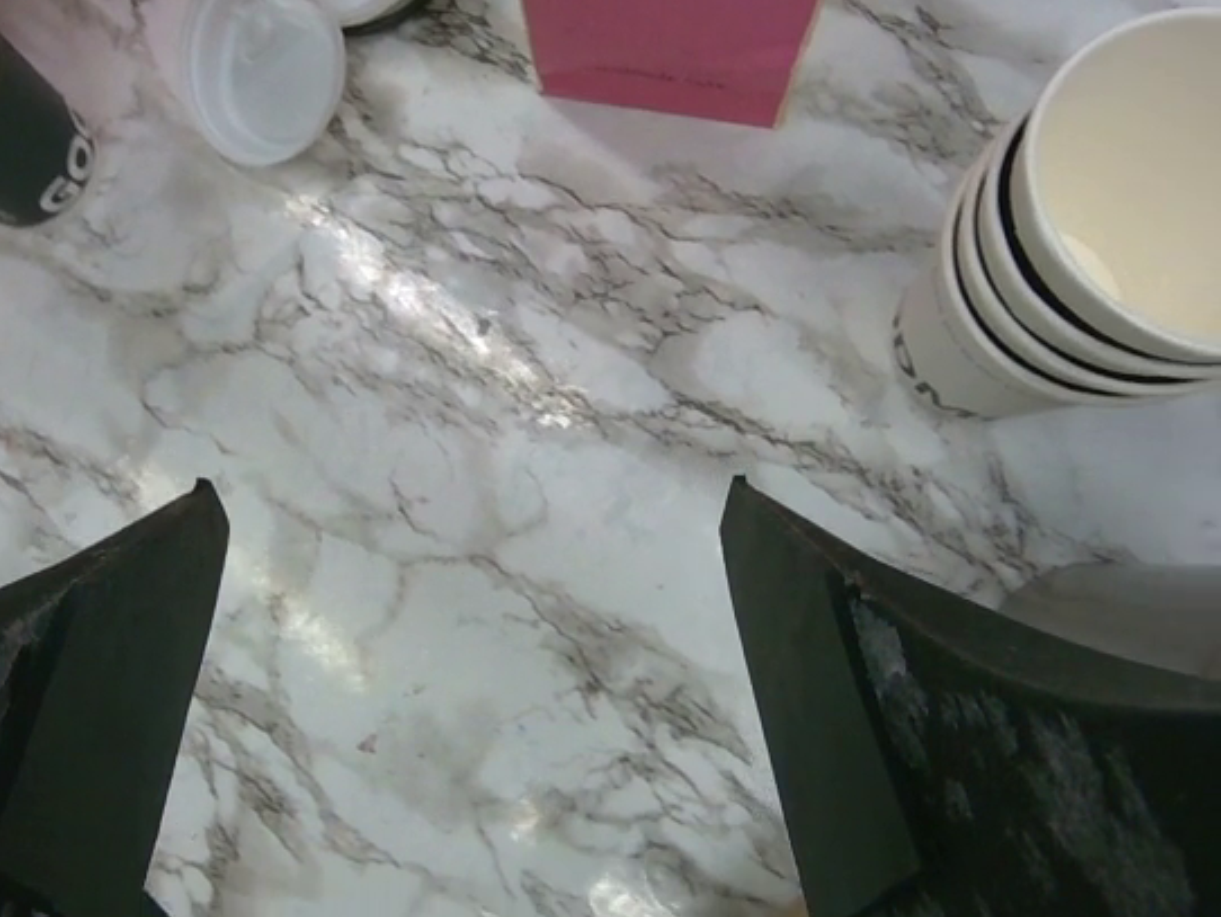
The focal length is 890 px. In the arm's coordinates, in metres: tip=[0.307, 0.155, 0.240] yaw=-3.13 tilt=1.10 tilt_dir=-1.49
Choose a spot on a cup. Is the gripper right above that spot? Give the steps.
Cup: pixel (1118, 161)
Where the gripper would land: (565, 562)
Error right in the image ≈ 0.148 m
Error up in the image ≈ 0.087 m
Image right, in the arm's axes = (cos(yaw), sin(yaw)) = (cos(-3.13), sin(-3.13)) = (-1.000, -0.012)
Image up, in the arm's axes = (-sin(yaw), cos(yaw)) = (0.012, -1.000)
Move = error right · image right + error up · image up = 0.148 · (-1.000, -0.012) + 0.087 · (0.012, -1.000) = (-0.147, -0.089) m
Target = tip + move = (0.307, 0.155) + (-0.147, -0.089) = (0.160, 0.066) m
Length of the move = √((-0.147)² + (-0.089)²) = 0.172 m
Lined up (within 0.02 m)? 0.172 ≥ 0.02, so no
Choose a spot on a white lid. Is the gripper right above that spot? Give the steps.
White lid: pixel (262, 43)
Where the gripper would land: (565, 562)
Error right in the image ≈ -0.132 m
Error up in the image ≈ 0.236 m
Image right, in the arm's axes = (cos(yaw), sin(yaw)) = (cos(-3.13), sin(-3.13)) = (-1.000, -0.012)
Image up, in the arm's axes = (-sin(yaw), cos(yaw)) = (0.012, -1.000)
Move = error right · image right + error up · image up = -0.132 · (-1.000, -0.012) + 0.236 · (0.012, -1.000) = (0.135, -0.234) m
Target = tip + move = (0.307, 0.155) + (0.135, -0.234) = (0.442, -0.079) m
Length of the move = √(0.135² + (-0.234)²) = 0.270 m
Lined up (within 0.02 m)? 0.270 ≥ 0.02, so no
